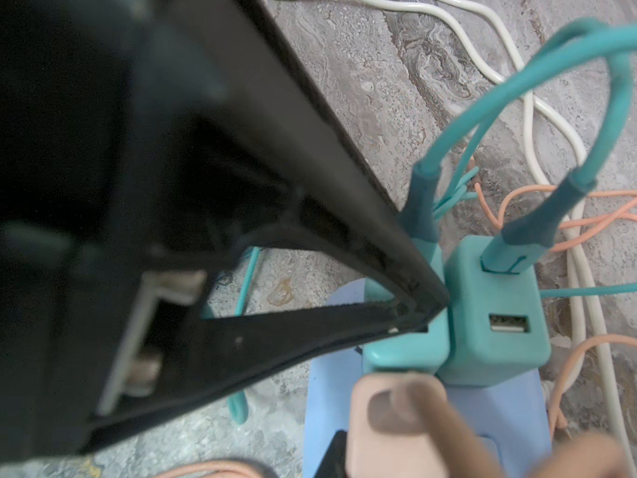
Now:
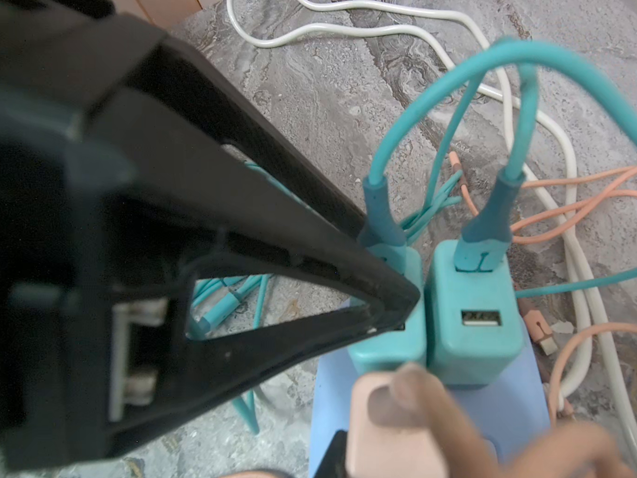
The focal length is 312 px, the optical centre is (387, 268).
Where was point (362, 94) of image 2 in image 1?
[376, 70]
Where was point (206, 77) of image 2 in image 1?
moved
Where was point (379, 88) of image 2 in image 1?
[395, 68]
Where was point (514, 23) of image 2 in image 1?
[536, 30]
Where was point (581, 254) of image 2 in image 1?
[587, 270]
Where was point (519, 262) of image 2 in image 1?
hidden
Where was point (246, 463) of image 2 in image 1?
[218, 451]
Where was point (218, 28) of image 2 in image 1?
out of view
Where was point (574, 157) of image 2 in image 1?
hidden
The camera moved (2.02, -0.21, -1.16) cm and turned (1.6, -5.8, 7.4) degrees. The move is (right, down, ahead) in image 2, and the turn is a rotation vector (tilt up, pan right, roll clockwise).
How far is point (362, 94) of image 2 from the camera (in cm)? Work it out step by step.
Same point in image 1: (376, 70)
Lens distortion: small, but non-square pixels can throw off triangulation
Depth ~ 26.9 cm
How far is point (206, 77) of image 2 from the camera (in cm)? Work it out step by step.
Same point in image 1: it moved, so can't triangulate
Depth ~ 7.5 cm
